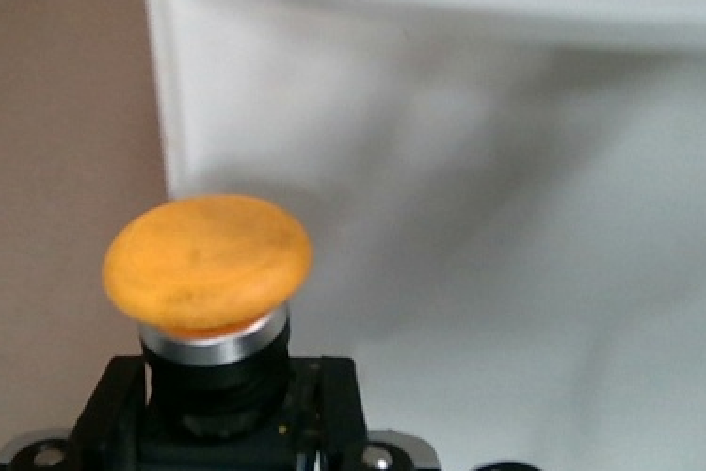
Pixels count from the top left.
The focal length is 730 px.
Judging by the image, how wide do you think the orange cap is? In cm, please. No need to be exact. about 4 cm
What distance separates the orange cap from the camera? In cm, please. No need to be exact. about 13 cm
